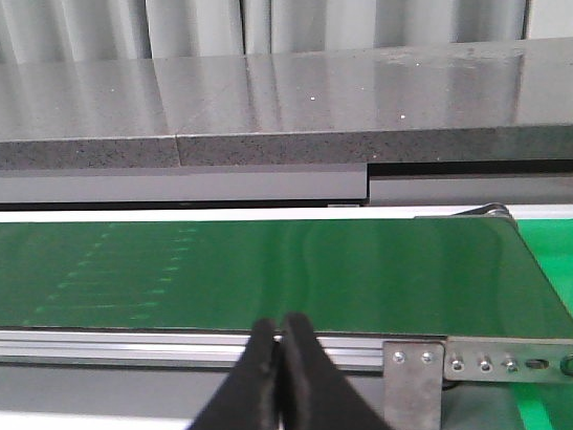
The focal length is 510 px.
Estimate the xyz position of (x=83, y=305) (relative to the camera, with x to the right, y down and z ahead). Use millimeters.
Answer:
(-135, 60, 343)

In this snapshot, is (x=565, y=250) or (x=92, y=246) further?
(x=565, y=250)

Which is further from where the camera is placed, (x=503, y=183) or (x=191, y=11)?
(x=191, y=11)

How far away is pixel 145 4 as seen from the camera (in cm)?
121.4

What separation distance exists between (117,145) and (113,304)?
1.035 ft

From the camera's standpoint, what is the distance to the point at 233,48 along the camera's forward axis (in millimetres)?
1198

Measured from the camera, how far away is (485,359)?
0.286 meters

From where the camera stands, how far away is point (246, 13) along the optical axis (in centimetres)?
117.1

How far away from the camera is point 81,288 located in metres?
0.362

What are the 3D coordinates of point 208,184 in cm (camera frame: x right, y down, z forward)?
(-9.6, -3.8, 63.3)

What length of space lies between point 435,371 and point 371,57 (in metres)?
0.813

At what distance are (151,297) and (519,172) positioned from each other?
448 mm

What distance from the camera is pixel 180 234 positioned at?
429 mm

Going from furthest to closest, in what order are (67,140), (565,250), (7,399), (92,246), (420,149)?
(67,140) → (420,149) → (565,250) → (92,246) → (7,399)

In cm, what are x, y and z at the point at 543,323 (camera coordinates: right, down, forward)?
(14.5, 6.1, 29.7)

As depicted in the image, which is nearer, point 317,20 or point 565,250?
point 565,250

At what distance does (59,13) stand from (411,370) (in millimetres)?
1262

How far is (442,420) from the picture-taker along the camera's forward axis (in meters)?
0.326

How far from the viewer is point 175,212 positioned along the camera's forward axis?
24.80 inches

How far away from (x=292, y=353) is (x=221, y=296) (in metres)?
0.255

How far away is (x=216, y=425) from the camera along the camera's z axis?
0.237 feet

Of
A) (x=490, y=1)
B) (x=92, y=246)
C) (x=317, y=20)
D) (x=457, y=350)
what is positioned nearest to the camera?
(x=457, y=350)

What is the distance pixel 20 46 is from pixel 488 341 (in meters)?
1.318
